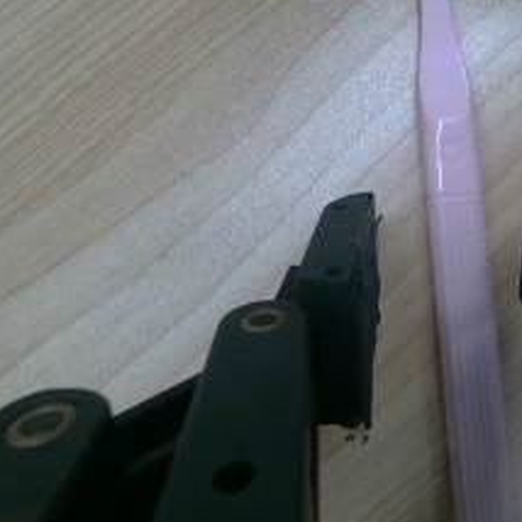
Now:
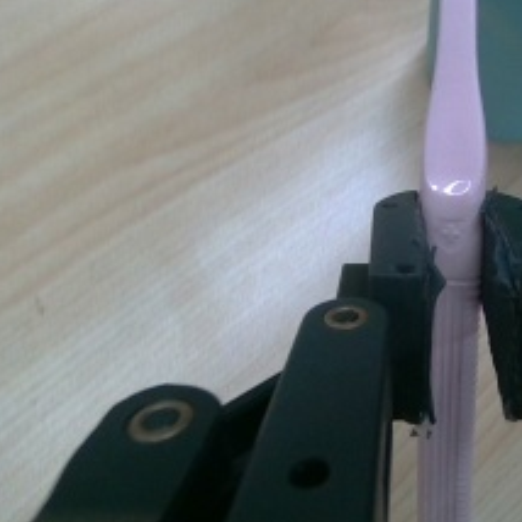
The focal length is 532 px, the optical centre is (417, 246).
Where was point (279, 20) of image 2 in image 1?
out of view
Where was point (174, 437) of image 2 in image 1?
on the gripper
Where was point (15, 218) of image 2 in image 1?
out of view
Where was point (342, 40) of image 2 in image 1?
out of view
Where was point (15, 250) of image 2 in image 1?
out of view
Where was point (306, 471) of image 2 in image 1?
on the gripper
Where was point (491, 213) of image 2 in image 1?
on the gripper
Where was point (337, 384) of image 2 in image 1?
on the gripper
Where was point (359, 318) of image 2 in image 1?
on the gripper
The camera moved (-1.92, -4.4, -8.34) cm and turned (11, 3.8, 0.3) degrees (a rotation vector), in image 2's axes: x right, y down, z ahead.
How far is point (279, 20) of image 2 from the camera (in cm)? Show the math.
Same point in image 1: out of view, so can't triangulate
Depth: about 23.2 cm
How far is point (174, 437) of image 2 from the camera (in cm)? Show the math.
Same point in image 1: it moves with the camera, so can't triangulate
Depth: about 5.7 cm
